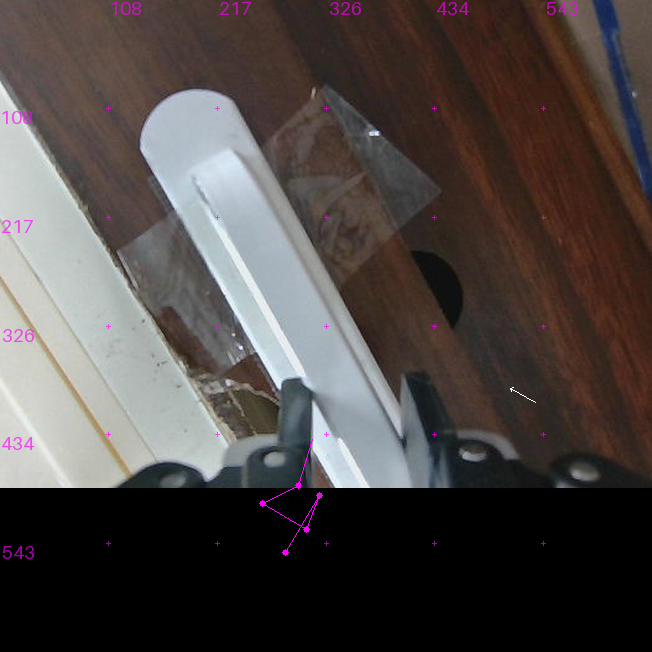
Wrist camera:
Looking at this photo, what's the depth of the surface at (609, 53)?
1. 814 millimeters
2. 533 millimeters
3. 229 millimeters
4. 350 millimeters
3
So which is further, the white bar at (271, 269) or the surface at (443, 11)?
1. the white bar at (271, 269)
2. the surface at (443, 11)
2
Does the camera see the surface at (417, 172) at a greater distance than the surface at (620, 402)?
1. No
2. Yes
1
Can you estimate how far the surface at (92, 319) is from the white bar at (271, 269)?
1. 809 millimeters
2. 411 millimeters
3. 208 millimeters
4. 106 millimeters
4
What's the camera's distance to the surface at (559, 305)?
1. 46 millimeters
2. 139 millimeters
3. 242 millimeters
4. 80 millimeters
3
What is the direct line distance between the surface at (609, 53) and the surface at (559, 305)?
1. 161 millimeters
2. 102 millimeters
2
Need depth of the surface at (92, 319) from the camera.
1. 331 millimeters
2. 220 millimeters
2
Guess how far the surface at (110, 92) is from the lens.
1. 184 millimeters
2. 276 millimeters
1
